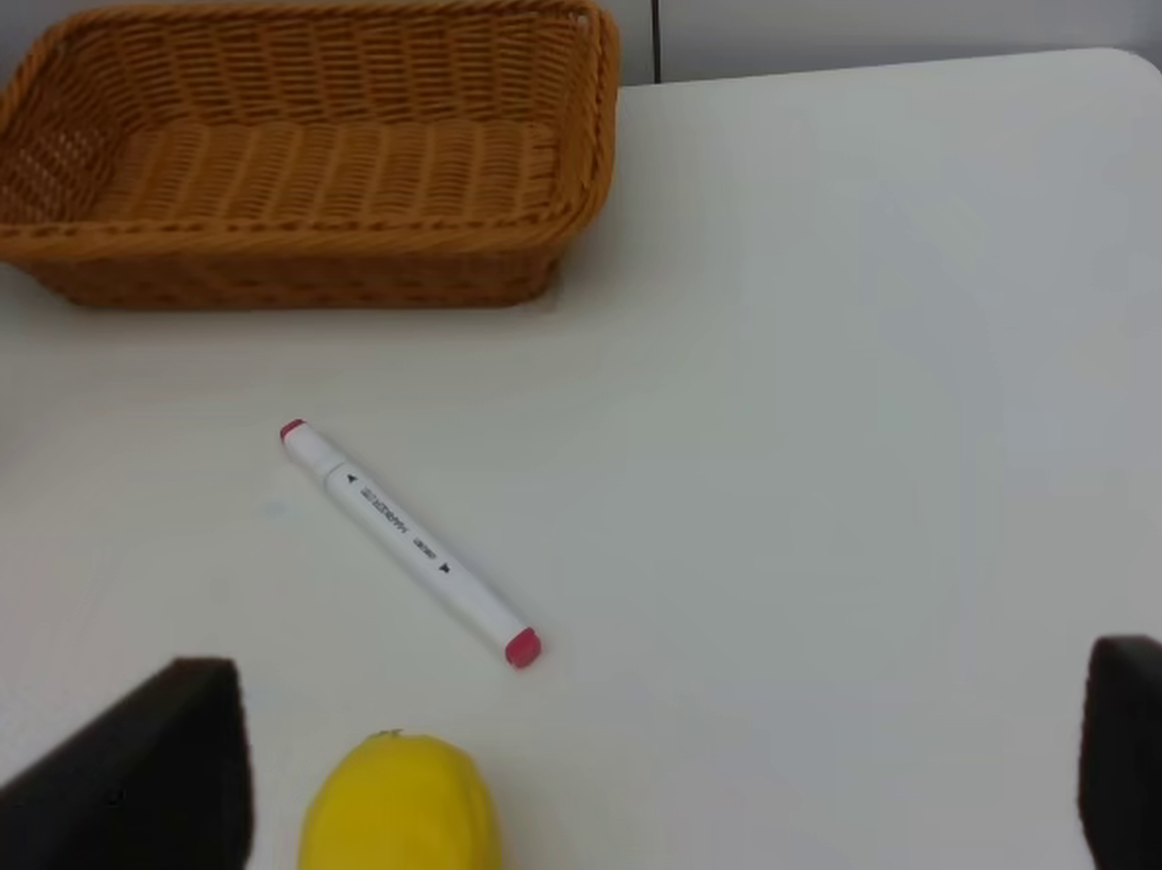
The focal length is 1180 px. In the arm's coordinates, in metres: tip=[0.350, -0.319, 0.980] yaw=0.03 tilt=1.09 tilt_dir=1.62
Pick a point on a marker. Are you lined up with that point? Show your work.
Marker: at (402, 541)
Going straight down, the gripper lands: below the picture
Error right in the picture ≈ -0.095 m
Error up in the picture ≈ 0.189 m
Picture right, in the arm's axes = (cos(yaw), sin(yaw)) = (cos(0.03), sin(0.03)) = (1.000, 0.030)
Picture up, in the arm's axes = (-sin(yaw), cos(yaw)) = (-0.030, 1.000)
Move = error right · picture right + error up · picture up = -0.095 · (1.000, 0.030) + 0.189 · (-0.030, 1.000) = (-0.101, 0.186) m
Goal = tip + move = (0.350, -0.319) + (-0.101, 0.186) = (0.249, -0.133) m
Distance to move = √((-0.101)² + 0.186²) = 0.212 m
Lined up (within 0.02 m)? 0.212 ≥ 0.02, so no
